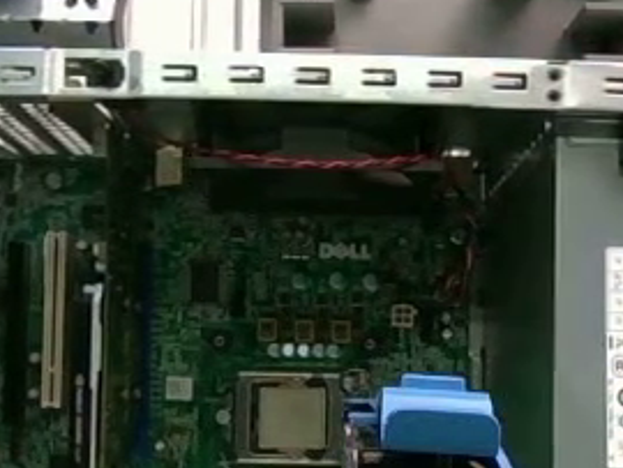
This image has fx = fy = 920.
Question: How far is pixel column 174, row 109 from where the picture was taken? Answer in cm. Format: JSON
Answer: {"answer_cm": 33}

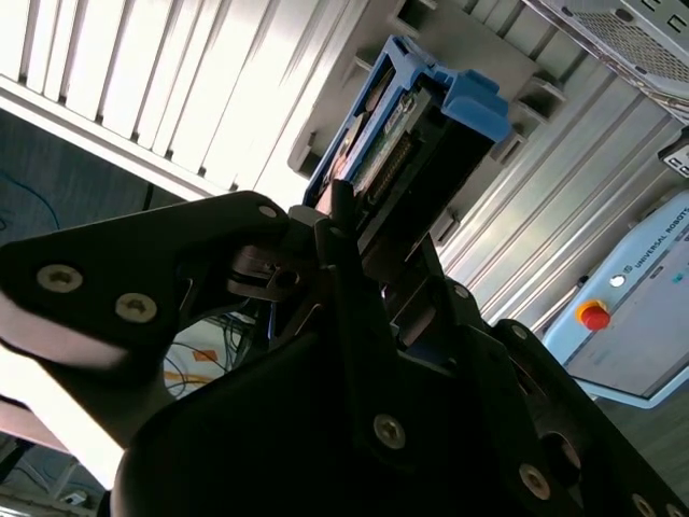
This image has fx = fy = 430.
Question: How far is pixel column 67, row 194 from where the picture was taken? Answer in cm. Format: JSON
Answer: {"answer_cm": 142}

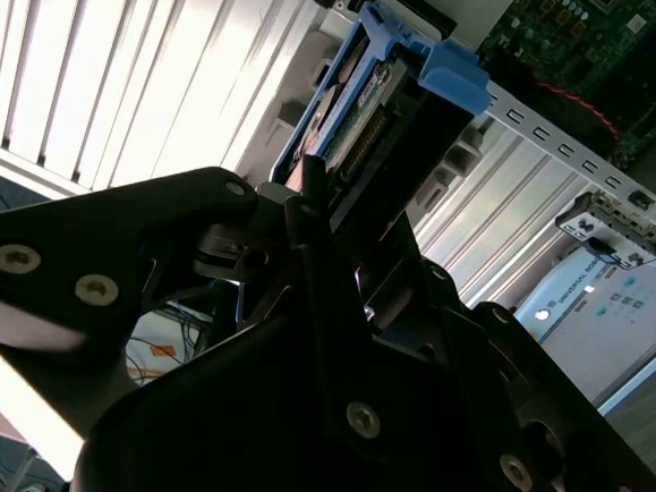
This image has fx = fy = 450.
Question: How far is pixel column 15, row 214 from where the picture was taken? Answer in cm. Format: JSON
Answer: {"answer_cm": 7}

